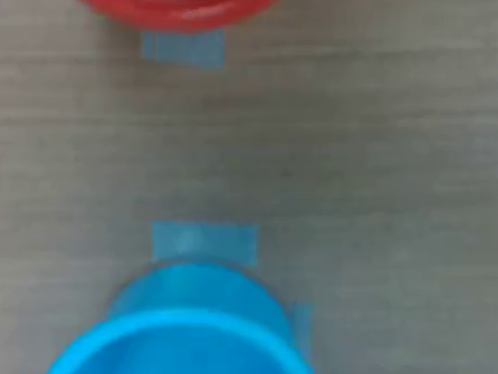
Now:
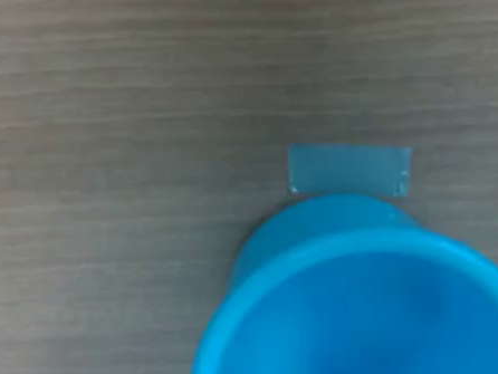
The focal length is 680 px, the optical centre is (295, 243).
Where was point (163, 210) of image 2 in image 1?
[44, 272]
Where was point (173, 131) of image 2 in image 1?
[52, 207]
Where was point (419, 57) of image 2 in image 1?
[260, 155]
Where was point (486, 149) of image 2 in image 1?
[319, 230]
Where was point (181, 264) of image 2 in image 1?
[60, 317]
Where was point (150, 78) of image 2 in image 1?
[32, 164]
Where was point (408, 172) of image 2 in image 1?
[255, 248]
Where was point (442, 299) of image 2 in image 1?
hidden
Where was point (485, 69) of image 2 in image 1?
[315, 167]
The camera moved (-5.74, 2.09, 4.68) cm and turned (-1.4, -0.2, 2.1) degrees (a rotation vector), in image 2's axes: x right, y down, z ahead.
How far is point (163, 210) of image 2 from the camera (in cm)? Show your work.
In image 1: (44, 272)
Lens distortion: small
Corrected for the turn = (44, 272) rotated by (1.4, 0.2, -2.1) degrees = (48, 264)
Shift in x = 48 - 163 = -115 px
Pixels from centre = 48 - 295 = -247 px
Depth = (focal length * move right - pixels from centre * move ahead) / shift = (680 * (-5.74) - (-247) * 4.68) / (-115) = (-3903.2 - (-1155.96)) / (-115) = -2747.24 / (-115) = 23.9 cm
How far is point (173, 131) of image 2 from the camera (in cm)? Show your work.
In image 1: (52, 207)
Lens distortion: small
Corrected for the turn = (52, 207) rotated by (1.4, 0.2, -2.1) degrees = (53, 199)
Shift in x = 53 - 173 = -120 px
Pixels from centre = 53 - 295 = -242 px
Depth = (focal length * move right - pixels from centre * move ahead) / shift = (680 * (-5.74) - (-242) * 4.68) / (-120) = (-3903.2 - (-1132.56)) / (-120) = -2770.64 / (-120) = 23.1 cm
